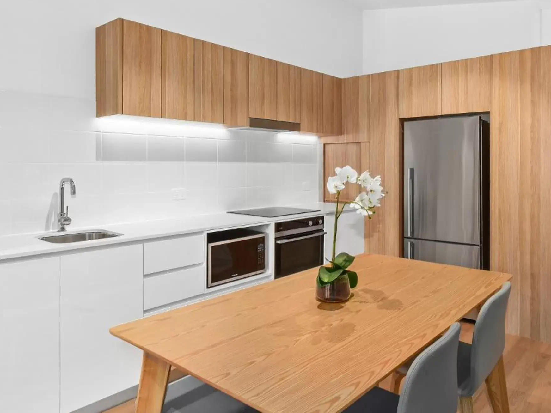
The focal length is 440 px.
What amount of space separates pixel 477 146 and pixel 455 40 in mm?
1466

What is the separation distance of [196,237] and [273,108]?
52.7 inches

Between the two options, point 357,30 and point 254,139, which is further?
point 357,30

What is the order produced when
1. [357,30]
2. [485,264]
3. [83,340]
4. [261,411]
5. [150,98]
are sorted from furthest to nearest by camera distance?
[357,30]
[485,264]
[150,98]
[83,340]
[261,411]

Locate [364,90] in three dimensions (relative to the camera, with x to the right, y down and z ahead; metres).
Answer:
(0.85, -1.10, 4.03)

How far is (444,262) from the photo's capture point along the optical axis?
3600mm

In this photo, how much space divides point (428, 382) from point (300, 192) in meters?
3.16

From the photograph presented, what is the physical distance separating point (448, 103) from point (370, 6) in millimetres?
1778

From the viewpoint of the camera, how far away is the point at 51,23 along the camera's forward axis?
2644mm

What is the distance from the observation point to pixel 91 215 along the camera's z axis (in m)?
2.87

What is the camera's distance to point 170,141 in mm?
3252

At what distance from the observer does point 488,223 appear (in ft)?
11.0

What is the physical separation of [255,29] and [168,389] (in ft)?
9.89

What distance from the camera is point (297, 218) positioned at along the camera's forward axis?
3.43 meters

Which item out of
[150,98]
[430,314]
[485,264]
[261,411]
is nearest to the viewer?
[261,411]

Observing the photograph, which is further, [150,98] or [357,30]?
[357,30]

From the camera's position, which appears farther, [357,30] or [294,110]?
[357,30]

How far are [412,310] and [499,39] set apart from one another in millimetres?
3428

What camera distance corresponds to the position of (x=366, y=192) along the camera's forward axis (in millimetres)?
1788

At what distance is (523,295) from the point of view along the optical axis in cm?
317

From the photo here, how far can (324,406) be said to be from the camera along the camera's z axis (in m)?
1.00

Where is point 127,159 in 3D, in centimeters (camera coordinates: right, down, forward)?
(-96, -32, 304)

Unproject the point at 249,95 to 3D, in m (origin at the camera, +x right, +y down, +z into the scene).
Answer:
(-0.18, -0.85, 3.36)
